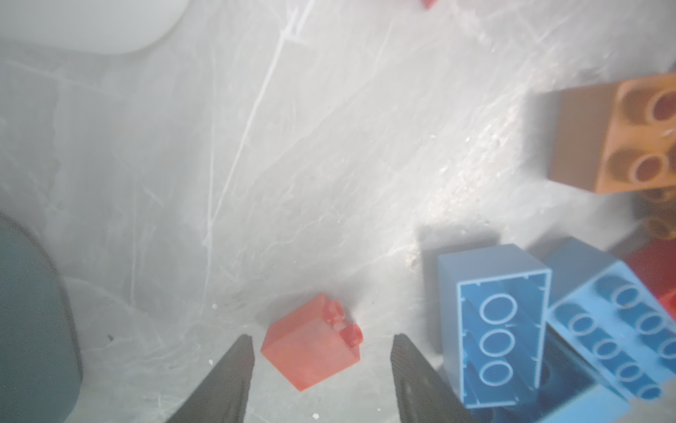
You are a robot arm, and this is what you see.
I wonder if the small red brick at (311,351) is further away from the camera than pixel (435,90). yes
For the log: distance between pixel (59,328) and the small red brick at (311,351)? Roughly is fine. 137 mm
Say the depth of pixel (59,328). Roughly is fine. 127 mm
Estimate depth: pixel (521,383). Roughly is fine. 103 mm
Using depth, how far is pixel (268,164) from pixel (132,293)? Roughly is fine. 105 mm
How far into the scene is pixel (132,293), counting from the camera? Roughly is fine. 129 mm
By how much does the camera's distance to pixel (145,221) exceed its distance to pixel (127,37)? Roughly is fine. 42 mm
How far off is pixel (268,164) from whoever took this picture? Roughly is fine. 101 mm
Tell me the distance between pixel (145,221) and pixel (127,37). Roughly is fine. 74 mm
